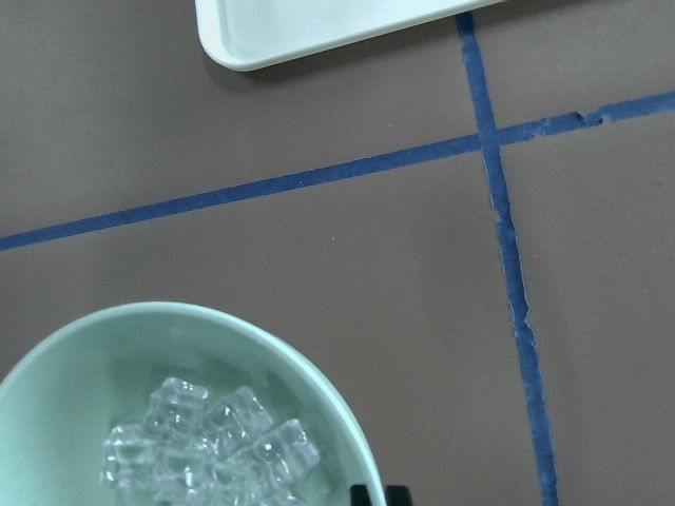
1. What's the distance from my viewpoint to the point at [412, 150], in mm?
It's roughly 292 mm from the lens.
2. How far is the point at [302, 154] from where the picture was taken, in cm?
Its depth is about 31.0 cm.
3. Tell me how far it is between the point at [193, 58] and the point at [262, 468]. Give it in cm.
They're about 27.0 cm apart.
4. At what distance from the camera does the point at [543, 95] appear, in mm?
Depth: 275 mm.
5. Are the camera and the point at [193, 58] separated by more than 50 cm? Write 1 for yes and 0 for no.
0
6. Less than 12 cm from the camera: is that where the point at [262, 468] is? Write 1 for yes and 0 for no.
0
